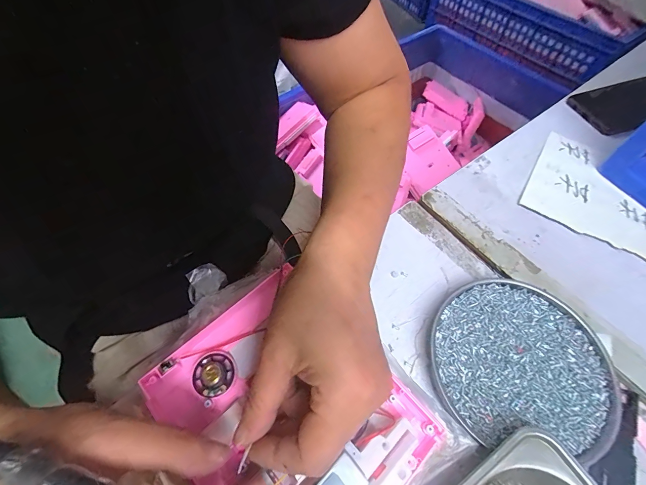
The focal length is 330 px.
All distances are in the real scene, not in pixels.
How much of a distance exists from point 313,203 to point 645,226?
36.6 centimetres

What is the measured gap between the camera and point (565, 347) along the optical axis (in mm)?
268

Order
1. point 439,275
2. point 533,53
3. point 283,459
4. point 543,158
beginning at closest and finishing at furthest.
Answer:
point 283,459
point 439,275
point 543,158
point 533,53

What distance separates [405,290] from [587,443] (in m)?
0.16

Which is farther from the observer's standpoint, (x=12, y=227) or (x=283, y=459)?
(x=12, y=227)

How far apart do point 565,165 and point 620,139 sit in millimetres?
78

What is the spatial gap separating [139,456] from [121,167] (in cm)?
34.8

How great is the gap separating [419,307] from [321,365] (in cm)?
16.1

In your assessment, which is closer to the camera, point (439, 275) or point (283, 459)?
point (283, 459)

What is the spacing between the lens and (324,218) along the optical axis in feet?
0.72

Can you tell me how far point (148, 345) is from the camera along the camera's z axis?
0.33 m

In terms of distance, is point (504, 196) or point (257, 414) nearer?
point (257, 414)

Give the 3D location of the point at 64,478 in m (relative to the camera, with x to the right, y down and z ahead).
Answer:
(-0.103, 0.094, 0.135)

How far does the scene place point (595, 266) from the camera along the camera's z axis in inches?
12.54

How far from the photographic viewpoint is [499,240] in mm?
329

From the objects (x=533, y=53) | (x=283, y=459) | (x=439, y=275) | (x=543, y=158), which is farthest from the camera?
(x=533, y=53)

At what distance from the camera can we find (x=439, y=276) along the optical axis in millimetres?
316

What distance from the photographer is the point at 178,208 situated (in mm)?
429

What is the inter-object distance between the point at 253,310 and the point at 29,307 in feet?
0.89

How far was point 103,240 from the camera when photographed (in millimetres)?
399

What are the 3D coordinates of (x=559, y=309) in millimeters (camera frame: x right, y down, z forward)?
(202, 57, 280)

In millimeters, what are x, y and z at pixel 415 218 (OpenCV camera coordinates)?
(101, -26, 352)

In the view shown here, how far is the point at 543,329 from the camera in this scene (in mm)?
275
